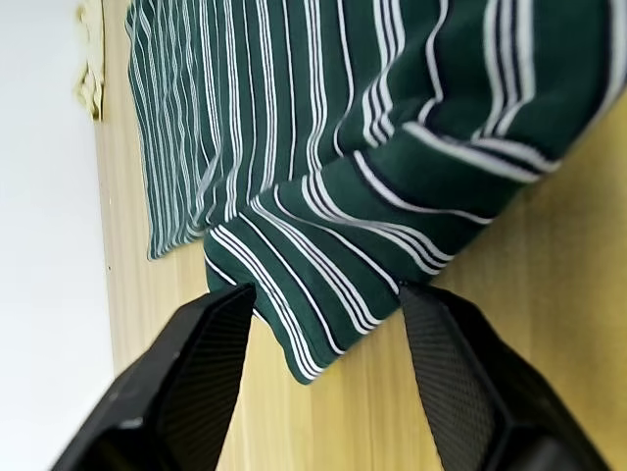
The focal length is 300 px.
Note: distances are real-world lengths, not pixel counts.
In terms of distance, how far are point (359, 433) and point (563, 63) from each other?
0.158 metres

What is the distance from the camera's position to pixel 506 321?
96mm

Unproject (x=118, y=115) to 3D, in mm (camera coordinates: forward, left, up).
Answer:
(452, 306, 211)

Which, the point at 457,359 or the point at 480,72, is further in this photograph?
the point at 480,72

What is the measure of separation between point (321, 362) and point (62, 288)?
2.126ft

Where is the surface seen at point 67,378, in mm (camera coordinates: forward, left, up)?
(566, 483, -239)

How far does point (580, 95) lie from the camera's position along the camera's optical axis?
7.7cm

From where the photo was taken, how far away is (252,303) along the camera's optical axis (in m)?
0.093

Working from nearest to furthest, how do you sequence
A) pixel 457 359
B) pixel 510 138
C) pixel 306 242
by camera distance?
1. pixel 457 359
2. pixel 510 138
3. pixel 306 242

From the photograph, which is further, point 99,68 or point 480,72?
point 99,68

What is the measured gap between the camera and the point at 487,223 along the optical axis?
0.309ft

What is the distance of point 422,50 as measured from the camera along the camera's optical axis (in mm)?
95

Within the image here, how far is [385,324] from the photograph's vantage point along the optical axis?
128 millimetres

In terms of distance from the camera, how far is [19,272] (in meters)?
0.521

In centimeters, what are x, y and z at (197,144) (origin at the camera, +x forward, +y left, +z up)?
(24.3, 9.9, 8.9)

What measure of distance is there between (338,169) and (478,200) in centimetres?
4.8

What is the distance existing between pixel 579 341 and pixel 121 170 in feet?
1.846

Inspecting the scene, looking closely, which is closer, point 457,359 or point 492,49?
point 457,359

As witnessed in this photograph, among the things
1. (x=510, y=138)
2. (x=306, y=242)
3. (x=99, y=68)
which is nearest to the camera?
(x=510, y=138)

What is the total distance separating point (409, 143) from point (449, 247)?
1.42 inches

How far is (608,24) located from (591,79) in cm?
1.3

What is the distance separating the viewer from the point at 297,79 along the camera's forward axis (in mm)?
144

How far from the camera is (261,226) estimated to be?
6.08 inches
